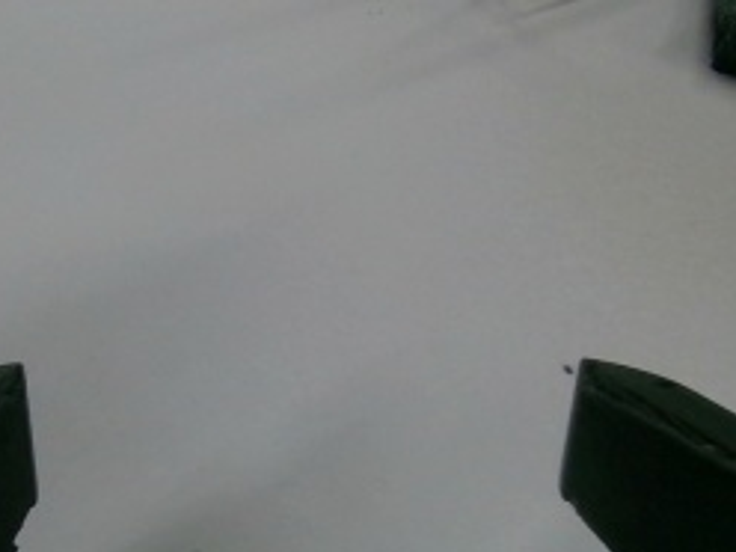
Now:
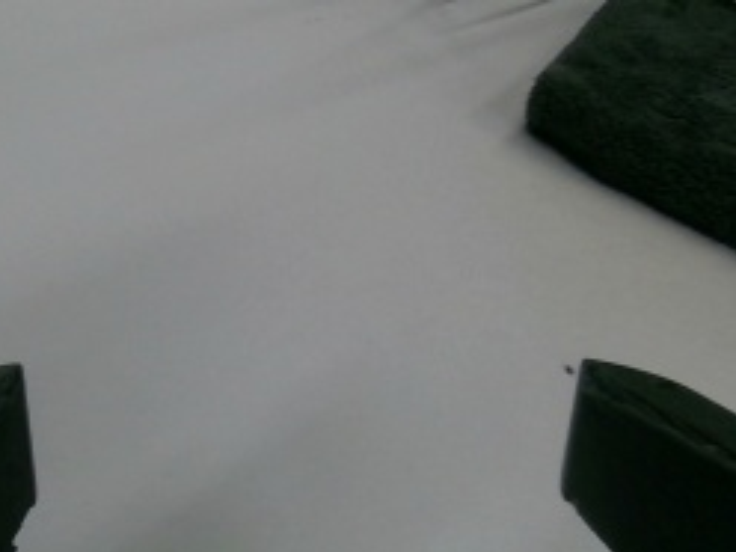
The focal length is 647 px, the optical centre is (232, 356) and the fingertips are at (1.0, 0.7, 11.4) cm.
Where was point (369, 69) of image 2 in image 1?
[431, 59]
